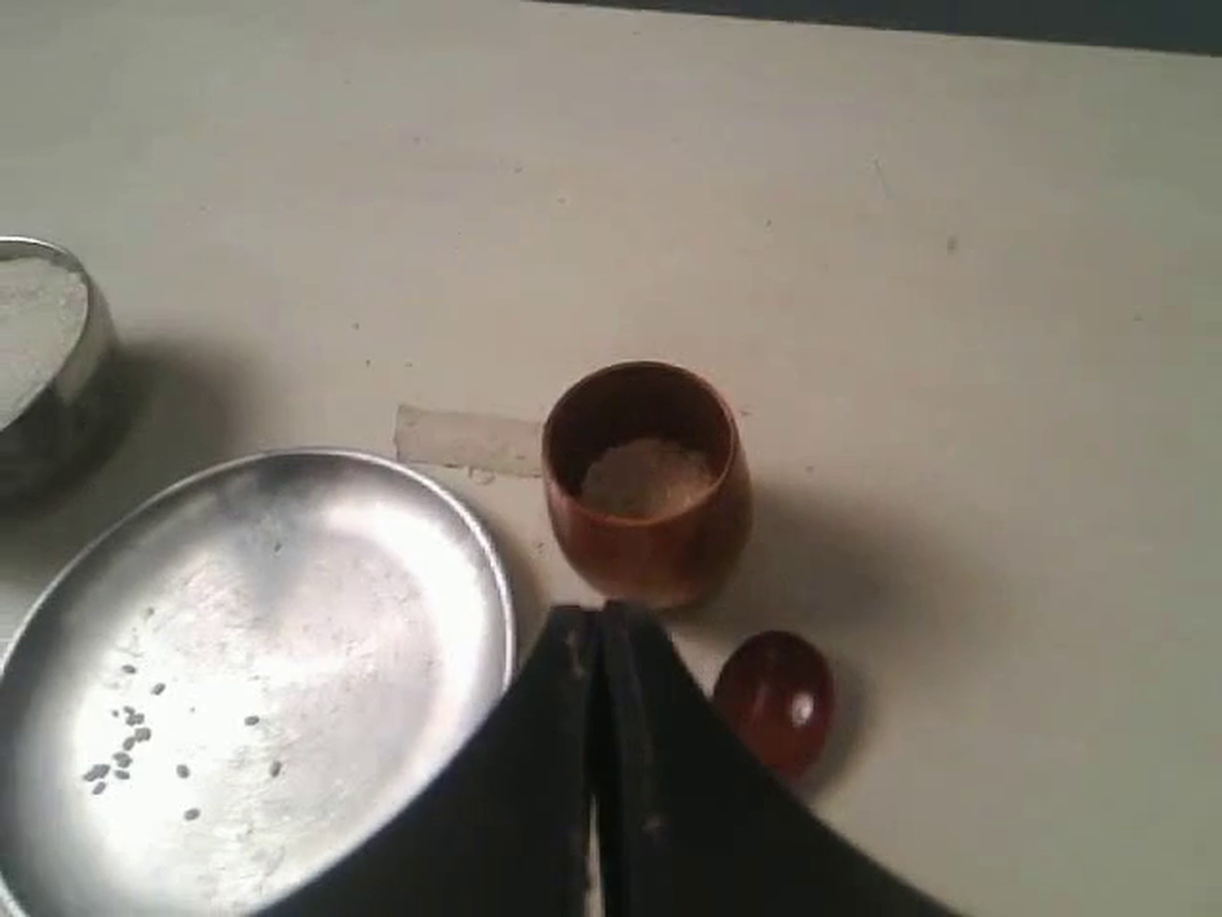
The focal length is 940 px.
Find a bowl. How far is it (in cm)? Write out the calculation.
Location: (663, 554)
Endpoints: (632, 364), (662, 608)
Size in the image = sqrt((662 - 632)^2 + (608 - 364)^2) = 246 px
Physical size ≈ 8.8 cm
Distance from the camera = focal length * physical size / size in the image = 940 * 8.8 / 246 = 33.6 cm
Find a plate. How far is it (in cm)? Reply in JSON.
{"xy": [243, 679], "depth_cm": 36.3}
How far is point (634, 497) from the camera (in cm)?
35.4
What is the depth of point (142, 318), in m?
0.493
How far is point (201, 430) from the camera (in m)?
0.443
